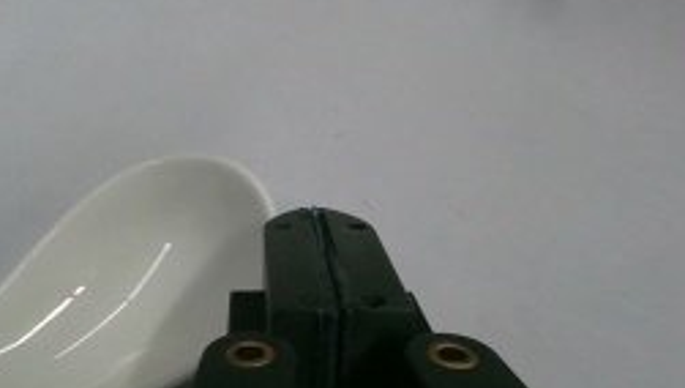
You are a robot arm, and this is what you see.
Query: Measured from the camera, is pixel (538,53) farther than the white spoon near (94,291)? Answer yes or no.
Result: Yes.
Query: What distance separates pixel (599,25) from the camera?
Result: 21.3 centimetres.
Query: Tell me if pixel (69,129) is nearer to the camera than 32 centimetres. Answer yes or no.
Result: Yes.
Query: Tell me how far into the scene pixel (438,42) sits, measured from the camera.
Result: 18.6 centimetres.
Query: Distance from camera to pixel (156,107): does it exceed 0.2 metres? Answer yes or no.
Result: No.
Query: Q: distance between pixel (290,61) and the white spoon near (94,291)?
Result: 8.7 centimetres.
